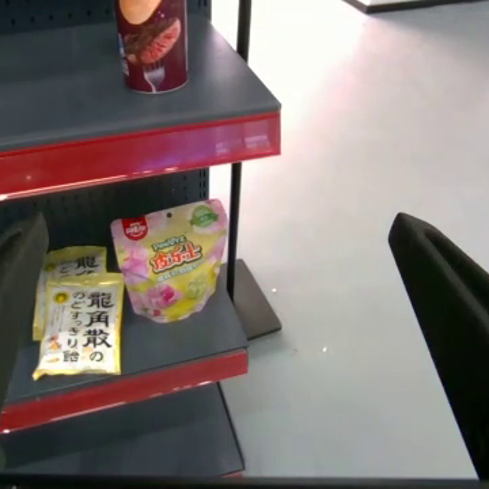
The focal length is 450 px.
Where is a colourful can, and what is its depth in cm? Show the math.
Location: (160, 26)
Edges: (118, 46), (186, 46)
Span in the image = 186 - 118 = 68 px
True span ≈ 6.5 cm
Distance = focal length · true span / span in the image = 450 · 6.5 / 68 = 43.0 cm
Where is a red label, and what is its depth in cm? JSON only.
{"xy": [133, 224], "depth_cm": 65.5}
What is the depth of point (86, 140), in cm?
39.2
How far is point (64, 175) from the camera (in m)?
0.395
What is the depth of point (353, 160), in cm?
213.0
